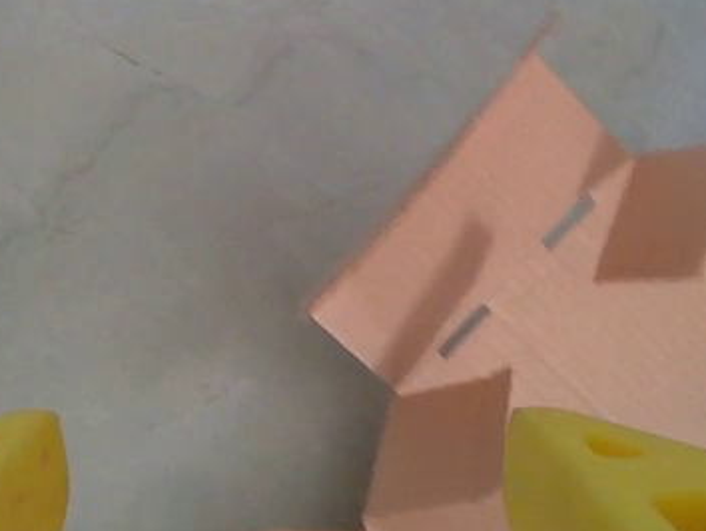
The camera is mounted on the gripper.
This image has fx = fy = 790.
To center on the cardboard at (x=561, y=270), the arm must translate right.
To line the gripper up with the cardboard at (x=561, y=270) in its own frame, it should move 8.4 cm to the right and 6.0 cm down.
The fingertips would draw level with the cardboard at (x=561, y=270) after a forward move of 12.5 cm.
